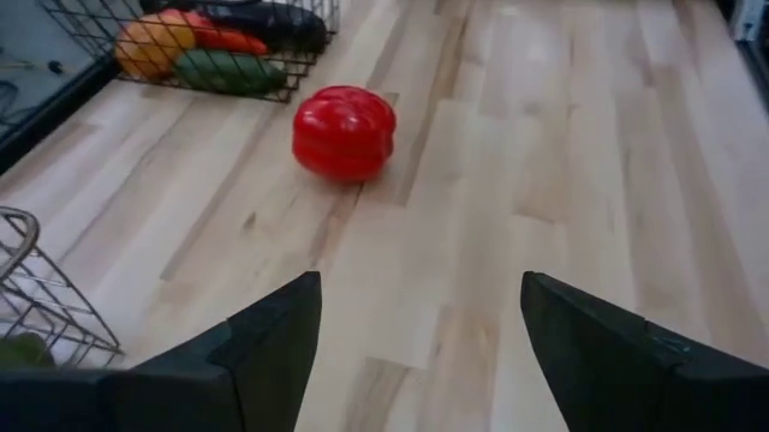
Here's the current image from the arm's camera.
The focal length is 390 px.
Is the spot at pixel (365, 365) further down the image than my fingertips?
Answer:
Yes.
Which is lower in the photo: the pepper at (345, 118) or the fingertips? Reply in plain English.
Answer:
The fingertips are lower in the photo.
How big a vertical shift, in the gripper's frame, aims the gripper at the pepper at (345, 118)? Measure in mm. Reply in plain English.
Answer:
26 mm up in the wrist view.
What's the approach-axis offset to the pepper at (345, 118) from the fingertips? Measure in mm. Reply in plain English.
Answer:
Approximately 220 mm.
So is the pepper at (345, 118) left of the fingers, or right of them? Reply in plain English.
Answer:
Left for the pepper at (345, 118).
